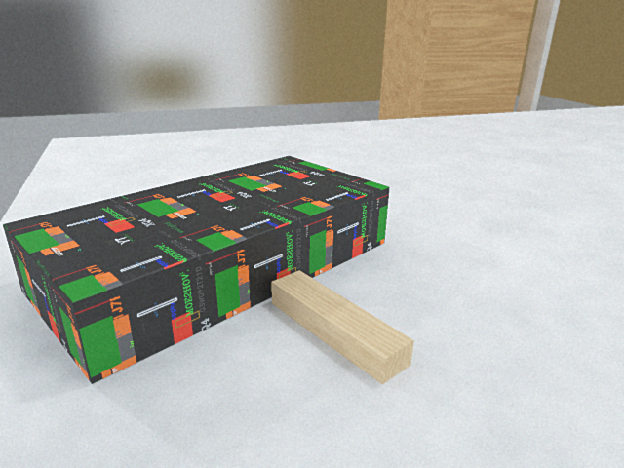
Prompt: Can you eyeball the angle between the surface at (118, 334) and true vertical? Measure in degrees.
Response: 0

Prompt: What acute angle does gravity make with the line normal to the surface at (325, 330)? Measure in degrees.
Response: 90

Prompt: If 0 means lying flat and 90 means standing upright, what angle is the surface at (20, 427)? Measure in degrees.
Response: 0

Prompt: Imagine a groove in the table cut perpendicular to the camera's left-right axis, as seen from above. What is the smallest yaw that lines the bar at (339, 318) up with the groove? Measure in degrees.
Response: 41

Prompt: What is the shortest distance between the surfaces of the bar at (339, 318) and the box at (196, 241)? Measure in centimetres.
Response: 0.5

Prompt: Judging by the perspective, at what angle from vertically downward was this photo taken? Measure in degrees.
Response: 65

